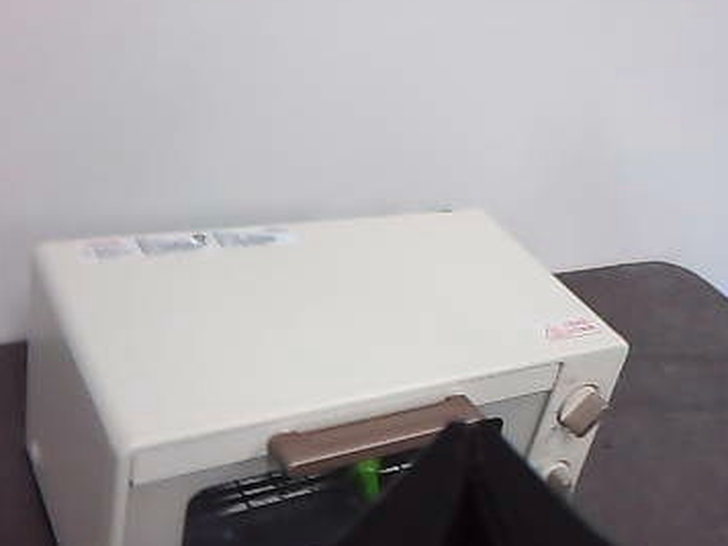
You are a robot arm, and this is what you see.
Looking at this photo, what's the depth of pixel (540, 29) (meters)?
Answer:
0.941 meters.
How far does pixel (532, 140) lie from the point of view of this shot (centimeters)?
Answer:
102.6 centimeters.
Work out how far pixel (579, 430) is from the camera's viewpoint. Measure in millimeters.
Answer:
662 millimeters.
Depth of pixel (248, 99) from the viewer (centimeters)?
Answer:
84.3 centimeters.
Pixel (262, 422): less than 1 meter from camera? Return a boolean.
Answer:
True
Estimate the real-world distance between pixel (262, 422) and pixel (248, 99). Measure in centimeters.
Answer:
40.0 centimeters.
